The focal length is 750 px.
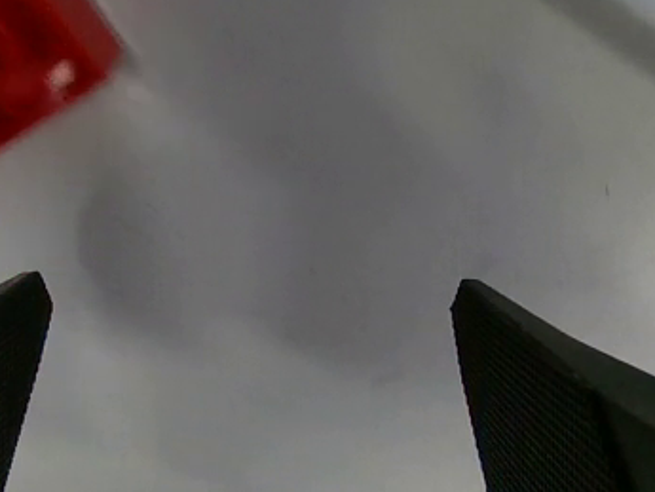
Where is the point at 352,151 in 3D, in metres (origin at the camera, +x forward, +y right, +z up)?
(0.154, 0.005, 0.020)

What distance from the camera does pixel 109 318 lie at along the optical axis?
0.17m

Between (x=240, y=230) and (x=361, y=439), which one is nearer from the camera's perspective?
(x=240, y=230)

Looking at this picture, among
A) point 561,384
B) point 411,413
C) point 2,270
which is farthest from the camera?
point 411,413

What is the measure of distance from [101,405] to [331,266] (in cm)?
6.9

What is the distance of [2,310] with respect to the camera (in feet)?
0.41

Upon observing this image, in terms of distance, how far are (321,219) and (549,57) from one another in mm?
57

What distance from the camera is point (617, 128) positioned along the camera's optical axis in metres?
0.16

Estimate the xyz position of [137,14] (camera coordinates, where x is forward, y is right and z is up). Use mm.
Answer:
(135, -36, 43)

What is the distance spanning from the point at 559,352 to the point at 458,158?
0.201 ft

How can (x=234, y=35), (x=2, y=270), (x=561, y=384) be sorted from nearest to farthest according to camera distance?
(x=561, y=384), (x=234, y=35), (x=2, y=270)

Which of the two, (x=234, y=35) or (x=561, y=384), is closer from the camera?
(x=561, y=384)

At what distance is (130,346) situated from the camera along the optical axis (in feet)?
0.57

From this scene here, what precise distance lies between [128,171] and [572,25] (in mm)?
93

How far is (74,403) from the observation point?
18.2cm

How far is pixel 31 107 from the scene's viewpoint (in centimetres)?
12.4

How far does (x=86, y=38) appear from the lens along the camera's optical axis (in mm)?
123

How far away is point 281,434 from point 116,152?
0.283 feet

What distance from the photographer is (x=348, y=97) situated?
14.8cm

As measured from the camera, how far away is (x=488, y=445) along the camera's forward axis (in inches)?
5.10

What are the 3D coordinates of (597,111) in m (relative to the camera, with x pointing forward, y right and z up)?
(0.154, 0.055, 0.028)

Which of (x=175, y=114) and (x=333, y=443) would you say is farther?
(x=333, y=443)

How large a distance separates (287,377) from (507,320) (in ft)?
0.25
